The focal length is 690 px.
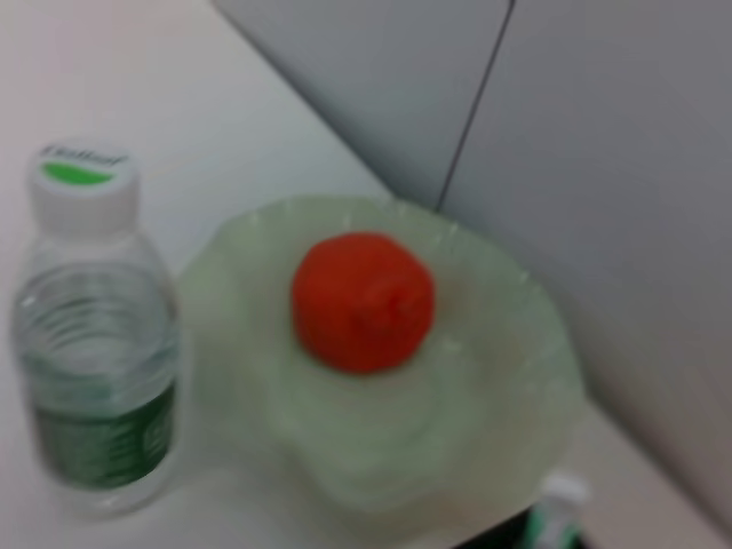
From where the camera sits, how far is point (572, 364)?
379 mm

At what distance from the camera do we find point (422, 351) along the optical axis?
0.418 metres

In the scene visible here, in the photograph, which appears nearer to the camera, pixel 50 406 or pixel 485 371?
pixel 50 406

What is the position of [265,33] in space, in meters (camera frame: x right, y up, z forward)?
(-0.102, 0.230, 0.660)

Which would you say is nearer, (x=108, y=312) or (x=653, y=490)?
(x=108, y=312)

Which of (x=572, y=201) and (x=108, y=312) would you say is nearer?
(x=108, y=312)

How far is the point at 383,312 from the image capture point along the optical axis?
357mm

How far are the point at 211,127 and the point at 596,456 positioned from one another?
1.225 ft

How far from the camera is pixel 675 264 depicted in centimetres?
38.2

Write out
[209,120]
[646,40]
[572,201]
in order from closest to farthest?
[646,40] → [572,201] → [209,120]

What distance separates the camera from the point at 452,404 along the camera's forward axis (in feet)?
1.305

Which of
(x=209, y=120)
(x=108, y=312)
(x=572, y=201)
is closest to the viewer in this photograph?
(x=108, y=312)

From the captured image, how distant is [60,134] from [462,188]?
0.966 ft

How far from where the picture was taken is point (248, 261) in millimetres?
394

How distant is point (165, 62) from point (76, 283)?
42.5cm

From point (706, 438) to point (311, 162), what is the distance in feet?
1.098

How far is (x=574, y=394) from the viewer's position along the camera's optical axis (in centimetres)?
36.8

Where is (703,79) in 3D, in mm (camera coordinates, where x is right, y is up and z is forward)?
(160, 95, 339)

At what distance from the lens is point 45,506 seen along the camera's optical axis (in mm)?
309

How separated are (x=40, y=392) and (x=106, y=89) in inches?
14.68

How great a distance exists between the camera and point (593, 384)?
0.450m

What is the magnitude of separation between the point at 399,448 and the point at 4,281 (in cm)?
24.4

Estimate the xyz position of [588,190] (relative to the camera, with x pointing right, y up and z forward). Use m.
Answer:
(0.128, 0.051, 0.416)
